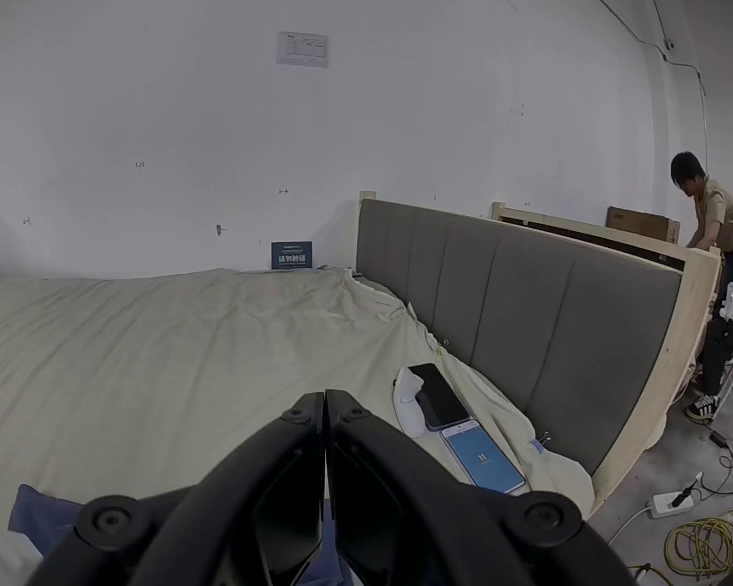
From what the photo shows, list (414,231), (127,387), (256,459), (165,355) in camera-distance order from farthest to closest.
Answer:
(414,231) > (165,355) > (127,387) > (256,459)

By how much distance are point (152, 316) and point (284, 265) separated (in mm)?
646

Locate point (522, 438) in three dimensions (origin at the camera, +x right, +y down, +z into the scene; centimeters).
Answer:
(23.9, 22.4, 39.8)

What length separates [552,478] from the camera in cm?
32.8

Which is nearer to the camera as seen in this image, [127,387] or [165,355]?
[127,387]

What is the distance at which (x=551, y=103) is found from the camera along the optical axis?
4.970 ft

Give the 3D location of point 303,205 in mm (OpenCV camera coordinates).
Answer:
(-260, -365, 1216)

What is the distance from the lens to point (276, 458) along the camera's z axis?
67mm

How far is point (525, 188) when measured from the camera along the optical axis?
1.64 metres

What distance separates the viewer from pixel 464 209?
4.968 feet

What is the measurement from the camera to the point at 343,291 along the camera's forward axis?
966 mm

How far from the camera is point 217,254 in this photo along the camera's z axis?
1.15 m

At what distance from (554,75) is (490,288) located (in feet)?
6.58

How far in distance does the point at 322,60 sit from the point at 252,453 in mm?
1396

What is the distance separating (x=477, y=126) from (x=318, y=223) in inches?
39.00

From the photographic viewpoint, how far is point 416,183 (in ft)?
4.48

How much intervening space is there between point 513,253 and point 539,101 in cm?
172.9

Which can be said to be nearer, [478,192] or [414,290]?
[414,290]

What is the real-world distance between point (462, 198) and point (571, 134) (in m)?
1.16

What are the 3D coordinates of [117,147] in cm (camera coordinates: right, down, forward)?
(-98.5, -56.5, 83.5)

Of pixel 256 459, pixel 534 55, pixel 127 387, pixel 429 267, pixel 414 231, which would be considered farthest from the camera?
pixel 534 55

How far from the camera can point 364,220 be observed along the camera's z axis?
3.837 ft
